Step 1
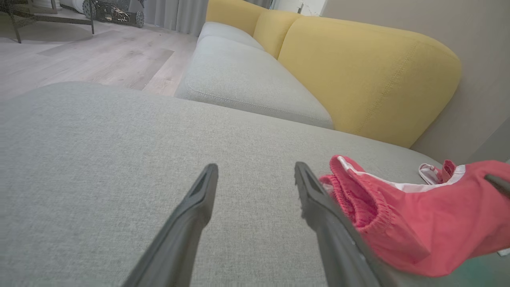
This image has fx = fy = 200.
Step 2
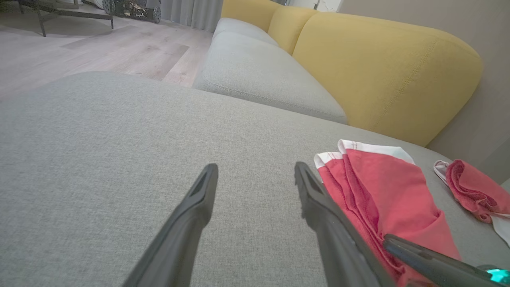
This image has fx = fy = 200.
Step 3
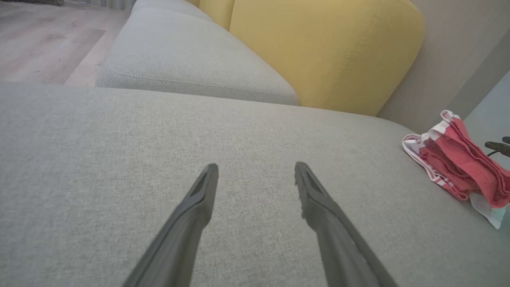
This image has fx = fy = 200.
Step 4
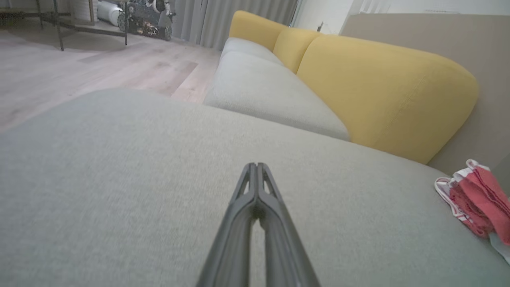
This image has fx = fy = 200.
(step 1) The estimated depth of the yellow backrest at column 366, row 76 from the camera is 0.664m.
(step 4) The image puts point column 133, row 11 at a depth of 2.513m.
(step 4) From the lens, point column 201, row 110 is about 0.426m away.
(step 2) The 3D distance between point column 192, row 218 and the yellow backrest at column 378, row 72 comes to 0.813m.
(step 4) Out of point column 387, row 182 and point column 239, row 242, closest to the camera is point column 239, row 242.
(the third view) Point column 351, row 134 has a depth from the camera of 0.366m.
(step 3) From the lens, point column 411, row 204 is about 0.243m away.
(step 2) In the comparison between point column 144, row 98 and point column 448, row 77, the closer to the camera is point column 144, row 98.
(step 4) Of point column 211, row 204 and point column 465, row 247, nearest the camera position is point column 211, row 204.
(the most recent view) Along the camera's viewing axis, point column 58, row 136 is 0.250m out.
